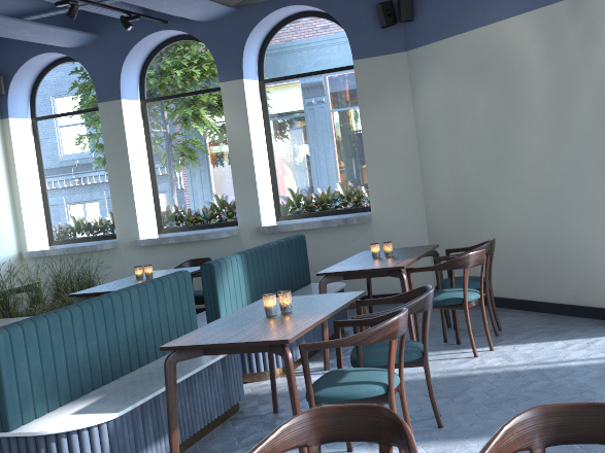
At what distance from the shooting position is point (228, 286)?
7.06 m

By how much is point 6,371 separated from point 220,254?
6246 millimetres

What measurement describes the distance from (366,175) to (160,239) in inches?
98.2

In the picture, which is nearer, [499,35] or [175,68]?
[499,35]

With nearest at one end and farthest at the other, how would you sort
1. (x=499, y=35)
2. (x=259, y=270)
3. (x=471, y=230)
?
(x=259, y=270), (x=499, y=35), (x=471, y=230)

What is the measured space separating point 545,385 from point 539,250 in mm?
2671

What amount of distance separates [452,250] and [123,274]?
15.4ft

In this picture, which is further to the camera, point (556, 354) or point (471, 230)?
point (471, 230)

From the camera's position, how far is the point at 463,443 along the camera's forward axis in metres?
4.86

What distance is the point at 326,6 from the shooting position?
999 cm

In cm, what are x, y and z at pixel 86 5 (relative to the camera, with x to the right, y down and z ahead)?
(-219, -224, 922)

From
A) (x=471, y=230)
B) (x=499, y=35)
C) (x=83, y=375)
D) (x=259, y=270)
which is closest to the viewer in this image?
(x=83, y=375)

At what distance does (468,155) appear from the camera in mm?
9046

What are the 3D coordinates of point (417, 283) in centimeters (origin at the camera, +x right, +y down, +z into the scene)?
(125, 62, 996)

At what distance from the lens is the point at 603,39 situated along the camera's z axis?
23.9 feet

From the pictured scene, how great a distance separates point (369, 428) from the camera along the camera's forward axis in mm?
2808

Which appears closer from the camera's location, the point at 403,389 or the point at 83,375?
the point at 403,389

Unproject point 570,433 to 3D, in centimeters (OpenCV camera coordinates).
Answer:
(75, 58, 256)

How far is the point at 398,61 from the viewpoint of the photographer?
9.80m

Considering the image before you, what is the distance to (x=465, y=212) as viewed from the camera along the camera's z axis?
9214 mm

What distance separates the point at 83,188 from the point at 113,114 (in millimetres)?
1289

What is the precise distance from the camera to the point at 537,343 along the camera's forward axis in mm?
7095

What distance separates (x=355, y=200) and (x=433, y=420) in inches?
215
